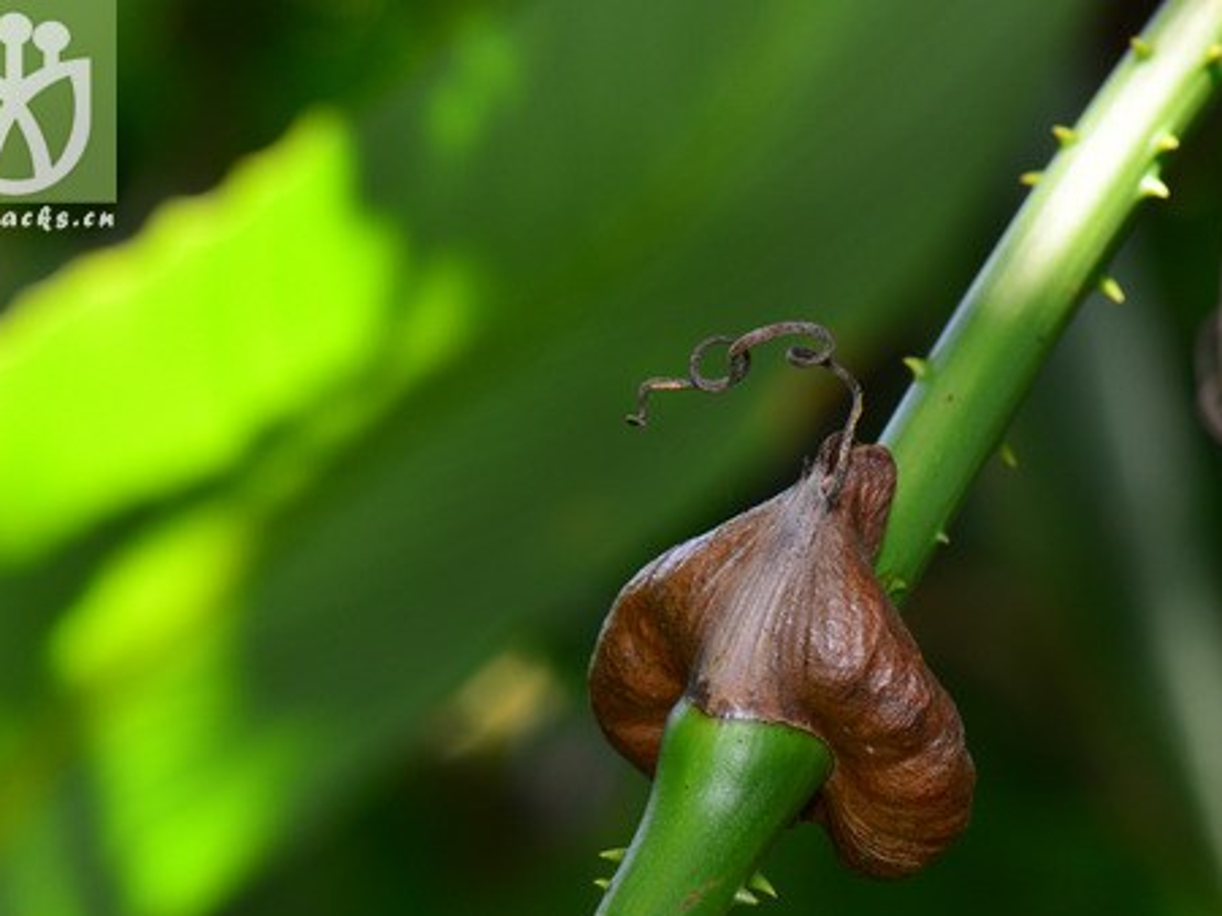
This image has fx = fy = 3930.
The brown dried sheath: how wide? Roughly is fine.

approximately 33 mm

